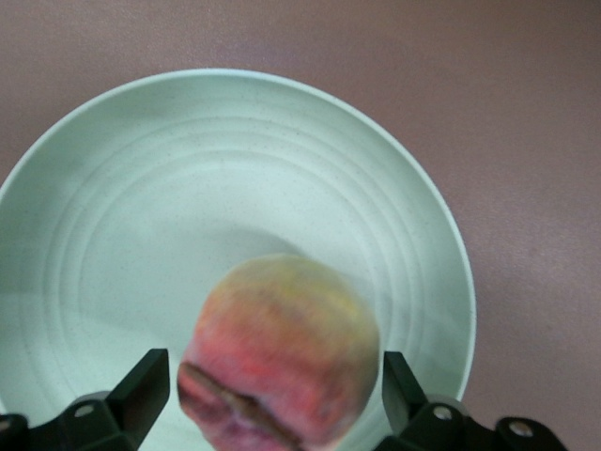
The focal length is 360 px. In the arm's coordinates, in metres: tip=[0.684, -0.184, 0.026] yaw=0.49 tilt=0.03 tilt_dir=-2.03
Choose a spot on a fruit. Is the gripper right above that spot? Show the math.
Fruit: at (278, 371)
Where the gripper would land: (278, 359)
Offset right in the image ≈ 0.002 m
Offset up in the image ≈ 0.007 m (as if seen from straight overhead; perspective puts the point's pixel below the landing spot)
Image right, in the arm's axes = (cos(yaw), sin(yaw)) = (cos(0.49), sin(0.49)) = (0.882, 0.471)
Image up, in the arm's axes = (-sin(yaw), cos(yaw)) = (-0.471, 0.882)
Move = offset right * image right + offset up * image up = 0.002 * (0.882, 0.471) + 0.007 * (-0.471, 0.882) = (-0.002, 0.007) m
Target = tip + move = (0.684, -0.184) + (-0.002, 0.007) = (0.682, -0.177) m
Distance to move = sqrt((-0.002)^2 + 0.007^2) = 0.007 m
Lined up (within 0.02 m)? 0.007 < 0.02, so yes
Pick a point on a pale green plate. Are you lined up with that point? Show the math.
Pale green plate: at (186, 174)
Where the gripper would land: (278, 359)
Offset right in the image ≈ -0.045 m
Offset up in the image ≈ 0.083 m
Image right, in the arm's axes = (cos(yaw), sin(yaw)) = (cos(0.49), sin(0.49)) = (0.882, 0.471)
Image up, in the arm's axes = (-sin(yaw), cos(yaw)) = (-0.471, 0.882)
Move = offset right * image right + offset up * image up = -0.045 * (0.882, 0.471) + 0.083 * (-0.471, 0.882) = (-0.079, 0.052) m
Target = tip + move = (0.684, -0.184) + (-0.079, 0.052) = (0.605, -0.132) m
Distance to move = sqrt((-0.079)^2 + 0.052^2) = 0.095 m
Lined up (within 0.02 m)? 0.095 >= 0.02, so no
